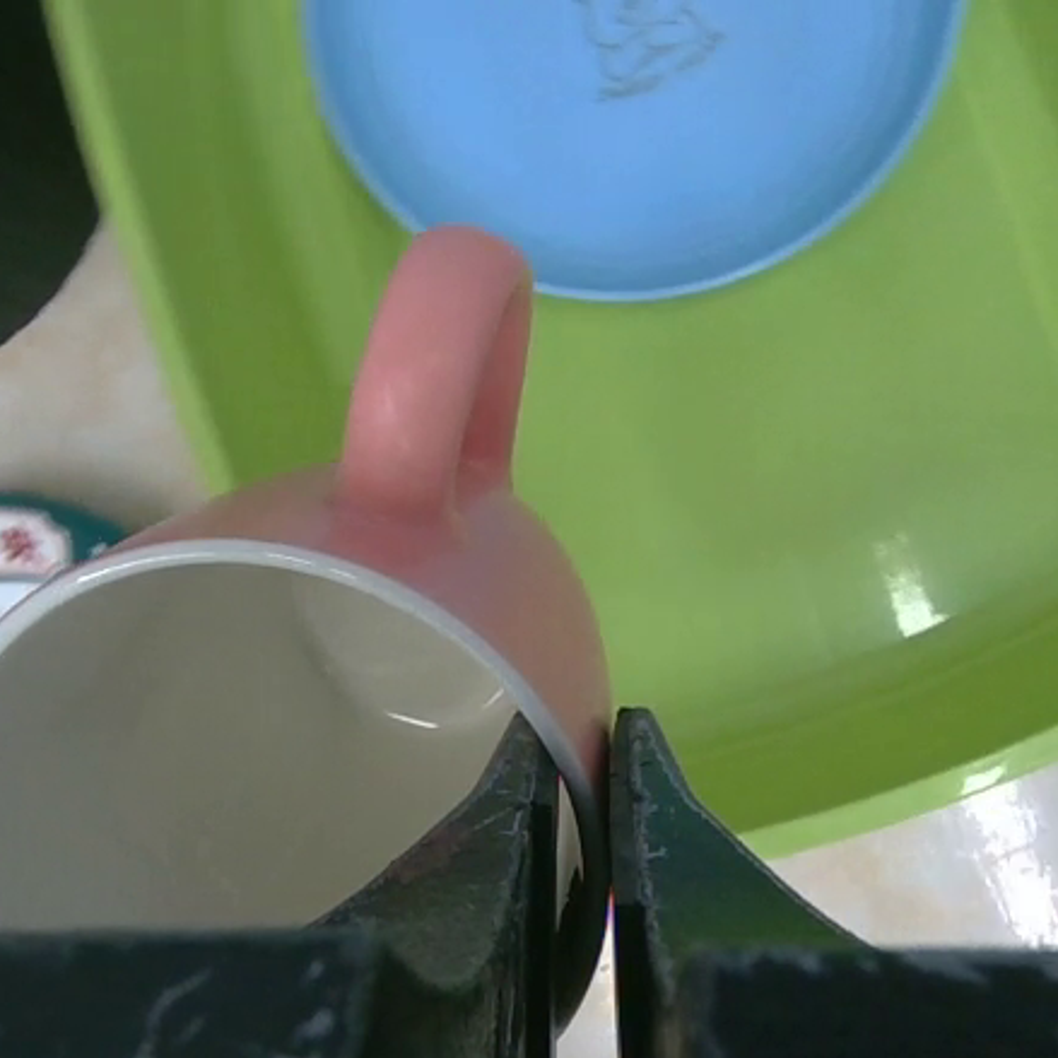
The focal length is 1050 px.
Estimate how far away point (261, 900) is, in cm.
16.0
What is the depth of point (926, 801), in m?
0.25
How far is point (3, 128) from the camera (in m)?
0.30
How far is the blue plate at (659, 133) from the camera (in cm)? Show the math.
Real span ≈ 16.9 cm
Opposite edges: (343, 150), (904, 150)
Span in pixels = 904 - 343 = 561 px
Distance from the camera = focal length × real span / span in pixels = 1050 × 16.9 / 561 = 31.6 cm
